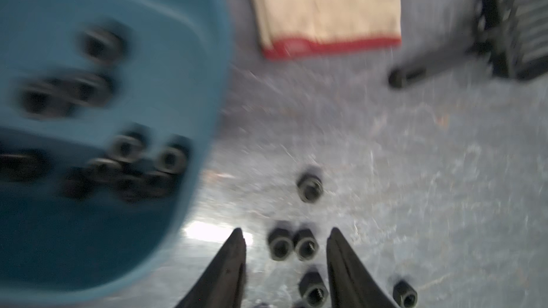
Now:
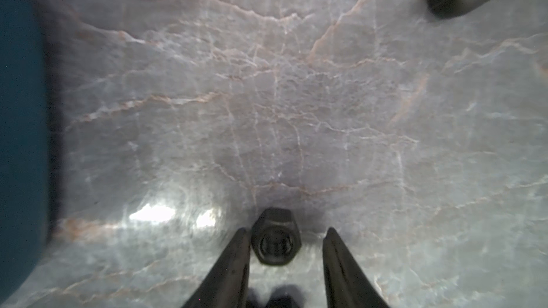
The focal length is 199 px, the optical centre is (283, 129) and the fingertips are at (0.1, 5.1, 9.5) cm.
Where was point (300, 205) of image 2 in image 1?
[321, 174]
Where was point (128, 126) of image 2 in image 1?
[242, 120]
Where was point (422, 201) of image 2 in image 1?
[381, 179]
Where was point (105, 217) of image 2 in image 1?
[221, 170]
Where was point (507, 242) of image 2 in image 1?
[420, 207]
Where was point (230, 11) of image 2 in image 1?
[303, 71]
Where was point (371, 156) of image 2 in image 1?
[358, 152]
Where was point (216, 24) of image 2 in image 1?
[295, 76]
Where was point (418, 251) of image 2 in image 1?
[378, 208]
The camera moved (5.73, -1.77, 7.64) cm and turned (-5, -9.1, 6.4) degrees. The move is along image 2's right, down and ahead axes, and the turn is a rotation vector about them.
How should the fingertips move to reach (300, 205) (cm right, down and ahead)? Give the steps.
In image 1: (321, 174)
Lens distortion: small
Without the rotation = (321, 174) rotated by (5, 9.1, -6.4) degrees = (358, 151)
Shift in x = 358 − 300 = 58 px
Pixels from centre = 358 − 283 = 75 px
Depth = (focal length × move right − pixels from centre × move ahead) ÷ shift = (199 × 5.73 − 75 × 7.64) ÷ 58 = (1140.27 − 573) ÷ 58 = 567.27 ÷ 58 = 9.8 cm
Right of the camera ≈ 0.9 cm
Down from the camera ≈ 3.5 cm
Offset = (right, down, depth) − fingertips = (0.9, 3.5, 9.8) − (0.1, 5.1, 9.5) = (0.8, -1.6, 0.3) cm
Is that point where the fingertips would close? maybe
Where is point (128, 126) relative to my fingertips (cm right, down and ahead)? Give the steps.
In image 1: (242, 120)
Lens distortion: small
Without the rotation = (242, 120) rotated by (5, 9.1, -6.4) degrees = (272, 106)
Shift in x = 272 − 128 = 144 px
Pixels from centre = 272 − 283 = -11 px
Depth = (focal length × move right − pixels from centre × move ahead) ÷ shift = (199 × 5.73 − (-11) × 7.64) ÷ 144 = (1140.27 − (-84.04)) ÷ 144 = 1224.31 ÷ 144 = 8.5 cm
Right of the camera = (x − centre x) × depth ÷ focal length = (128 − 283) × 8.5 ÷ 199 = -6.6 cm
Down from the camera = (y − centre y) × depth ÷ focal length = (126 − 129) × 8.5 ÷ 199 = -0.1 cm
Offset = (right, down, depth) − fingertips = (-6.6, -0.1, 8.5) − (0.1, 5.1, 9.5) = (-6.7, -5.2, -1.0) cm
Is that point where the fingertips would close? no
